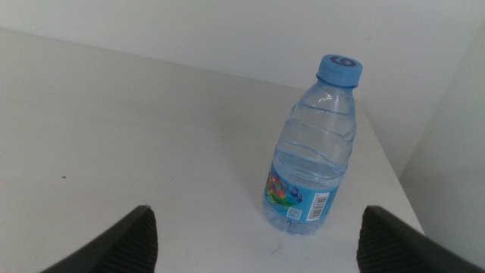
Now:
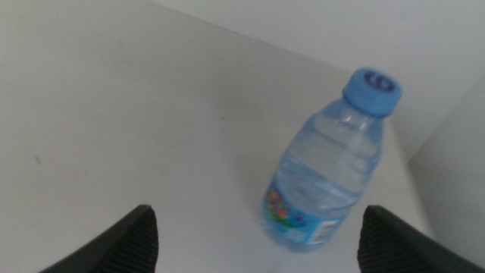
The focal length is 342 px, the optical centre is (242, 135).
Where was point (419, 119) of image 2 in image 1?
[402, 134]
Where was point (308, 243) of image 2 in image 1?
[306, 220]
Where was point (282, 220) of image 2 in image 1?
[281, 200]
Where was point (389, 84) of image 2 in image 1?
[352, 62]
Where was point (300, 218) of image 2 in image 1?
[296, 194]
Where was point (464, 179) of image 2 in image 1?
[450, 181]
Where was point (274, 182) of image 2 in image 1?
[271, 169]
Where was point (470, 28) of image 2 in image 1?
[431, 46]
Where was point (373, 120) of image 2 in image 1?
[344, 91]
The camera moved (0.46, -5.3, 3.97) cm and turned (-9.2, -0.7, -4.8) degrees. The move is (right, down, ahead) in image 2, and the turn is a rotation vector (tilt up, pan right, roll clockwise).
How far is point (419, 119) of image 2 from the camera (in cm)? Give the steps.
Match in image 1: (402, 134)
Lens distortion: small
Without the rotation = (402, 134) rotated by (9.2, 0.7, 4.8) degrees = (411, 92)
Shift in y = 92 - 119 = -27 px
Pixels from centre = 92 - 135 = -43 px
Depth = (focal length × move down - pixels from centre × move ahead) / shift = (342 × (-5.3) - (-43) × 3.97) / (-27) = (-1812.6 - (-170.71)) / (-27) = -1641.89 / (-27) = 60.8 cm
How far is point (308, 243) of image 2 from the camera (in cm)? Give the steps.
Match in image 1: (306, 220)
Lens distortion: small
Without the rotation = (306, 220) rotated by (9.2, 0.7, 4.8) degrees = (304, 169)
Shift in y = 169 - 243 = -74 px
Pixels from centre = 169 - 135 = 34 px
Depth = (focal length × move down - pixels from centre × move ahead) / shift = (342 × (-5.3) - 34 × 3.97) / (-74) = (-1812.6 - 134.98) / (-74) = -1947.58 / (-74) = 26.3 cm
